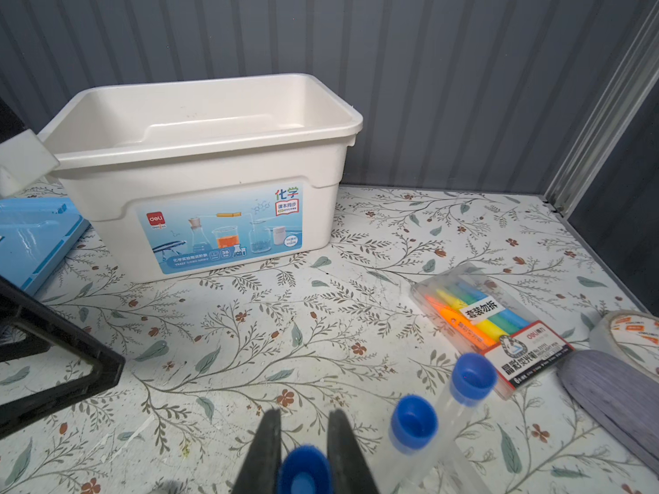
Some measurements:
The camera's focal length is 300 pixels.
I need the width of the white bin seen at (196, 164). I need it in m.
Probably around 0.276m.
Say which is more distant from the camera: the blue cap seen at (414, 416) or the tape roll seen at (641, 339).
It would be the tape roll.
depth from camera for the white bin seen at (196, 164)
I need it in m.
Looks like 0.290m.
